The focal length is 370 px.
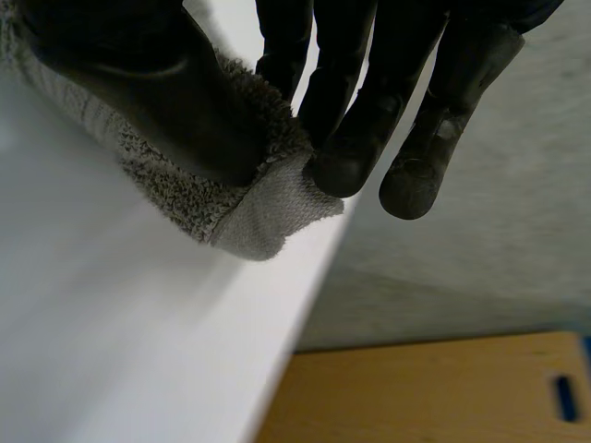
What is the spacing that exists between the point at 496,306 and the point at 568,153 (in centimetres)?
36.1

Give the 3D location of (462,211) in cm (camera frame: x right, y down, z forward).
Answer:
(32.0, -1.3, 68.4)

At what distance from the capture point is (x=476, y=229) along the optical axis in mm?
695

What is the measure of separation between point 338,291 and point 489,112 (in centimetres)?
53.9

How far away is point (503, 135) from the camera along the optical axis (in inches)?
22.98

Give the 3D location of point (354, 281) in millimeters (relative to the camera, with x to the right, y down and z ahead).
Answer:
(151, 155, 892)

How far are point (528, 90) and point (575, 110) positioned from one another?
2.83 inches

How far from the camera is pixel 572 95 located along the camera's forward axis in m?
0.523

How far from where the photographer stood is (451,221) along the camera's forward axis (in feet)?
2.313

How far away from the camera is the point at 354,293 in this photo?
35.90 inches

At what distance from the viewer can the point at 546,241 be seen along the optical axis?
0.658 m

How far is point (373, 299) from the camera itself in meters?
0.900

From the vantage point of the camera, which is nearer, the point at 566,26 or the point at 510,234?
the point at 566,26

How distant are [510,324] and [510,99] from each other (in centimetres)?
50.0

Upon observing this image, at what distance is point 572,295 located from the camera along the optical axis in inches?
27.55

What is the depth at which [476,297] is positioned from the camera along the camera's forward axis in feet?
2.575

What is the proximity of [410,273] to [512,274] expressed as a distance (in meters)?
0.198

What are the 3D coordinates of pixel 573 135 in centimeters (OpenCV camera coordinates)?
(43.0, -12.7, 54.9)

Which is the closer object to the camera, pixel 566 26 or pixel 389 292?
pixel 566 26

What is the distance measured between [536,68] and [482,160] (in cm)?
15.5

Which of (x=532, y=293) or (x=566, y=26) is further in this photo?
(x=532, y=293)
